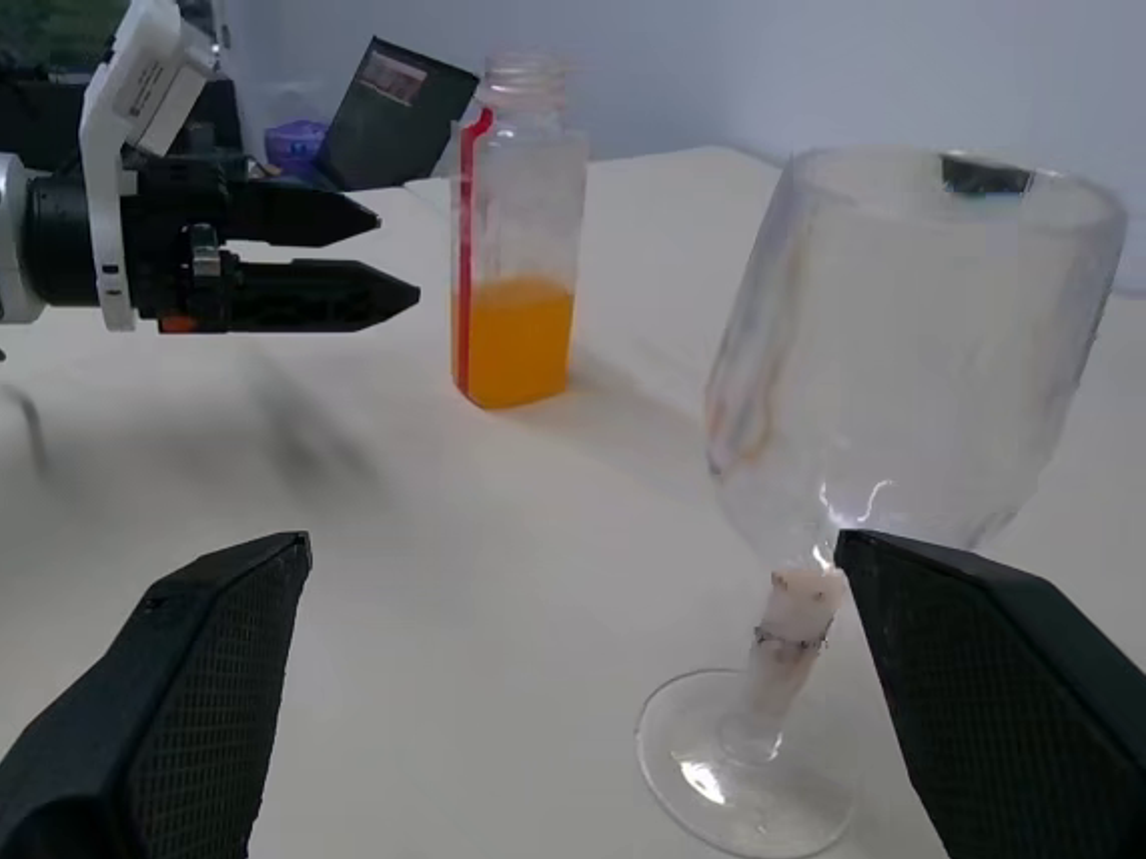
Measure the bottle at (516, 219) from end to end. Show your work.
Physical size ≈ 16.3 cm
Endpoints: (507, 404), (525, 54)
Size in the image = √((525 − 507)² + (404 − 54)²) = 350 px
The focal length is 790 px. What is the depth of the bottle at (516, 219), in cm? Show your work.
Depth = focal length × physical size / size in the image = 790 × 16.3 / 350 = 36.8 cm
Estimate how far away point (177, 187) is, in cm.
30.4
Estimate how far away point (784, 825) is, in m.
0.231
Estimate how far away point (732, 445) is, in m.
0.177
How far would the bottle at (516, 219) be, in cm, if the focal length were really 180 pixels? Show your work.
Depth = focal length × physical size / size in the image = 180 × 16.3 / 350 = 8.4 cm
